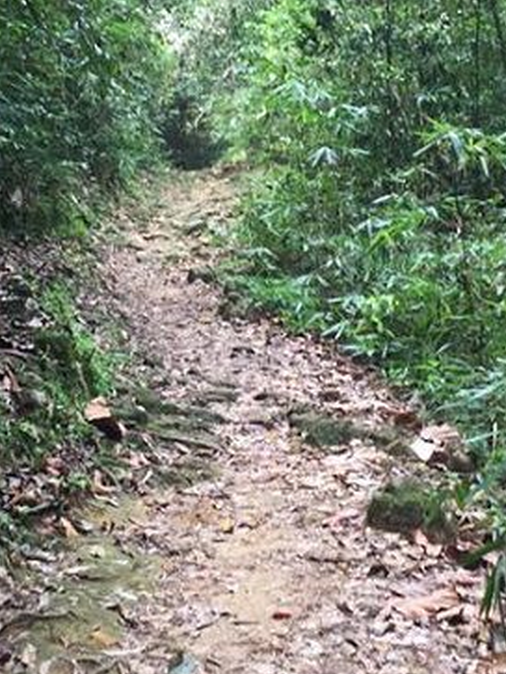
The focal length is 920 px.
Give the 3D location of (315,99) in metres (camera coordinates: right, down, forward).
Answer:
(0.66, -2.54, 9.73)

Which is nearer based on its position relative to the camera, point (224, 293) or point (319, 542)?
point (319, 542)

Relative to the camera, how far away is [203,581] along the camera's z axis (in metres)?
3.97

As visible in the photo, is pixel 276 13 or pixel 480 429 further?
pixel 276 13

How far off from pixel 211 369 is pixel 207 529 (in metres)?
2.47

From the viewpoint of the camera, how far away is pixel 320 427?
18.3 ft

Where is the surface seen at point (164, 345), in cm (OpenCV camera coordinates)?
(-69, 6, 713)

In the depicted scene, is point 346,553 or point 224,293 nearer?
point 346,553

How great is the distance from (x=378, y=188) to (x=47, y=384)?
5655mm

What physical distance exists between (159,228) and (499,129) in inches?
179

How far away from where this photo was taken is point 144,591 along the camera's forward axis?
12.7ft

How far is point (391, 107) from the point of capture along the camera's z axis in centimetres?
985

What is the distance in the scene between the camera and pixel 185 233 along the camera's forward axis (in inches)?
453

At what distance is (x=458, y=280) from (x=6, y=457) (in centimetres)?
364

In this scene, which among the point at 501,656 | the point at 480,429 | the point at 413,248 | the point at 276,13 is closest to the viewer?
the point at 501,656

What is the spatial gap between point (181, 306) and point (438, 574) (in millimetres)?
5049

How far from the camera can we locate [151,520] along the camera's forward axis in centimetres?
450

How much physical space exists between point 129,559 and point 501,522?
1728 mm

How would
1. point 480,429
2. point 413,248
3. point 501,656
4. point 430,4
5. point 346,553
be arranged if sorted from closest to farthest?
point 501,656 → point 346,553 → point 480,429 → point 413,248 → point 430,4

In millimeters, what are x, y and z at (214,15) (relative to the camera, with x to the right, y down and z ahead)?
(-698, -5857, 16371)

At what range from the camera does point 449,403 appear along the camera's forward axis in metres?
5.24

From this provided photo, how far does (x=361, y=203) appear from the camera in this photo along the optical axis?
9654 millimetres

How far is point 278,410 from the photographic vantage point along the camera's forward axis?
6069mm
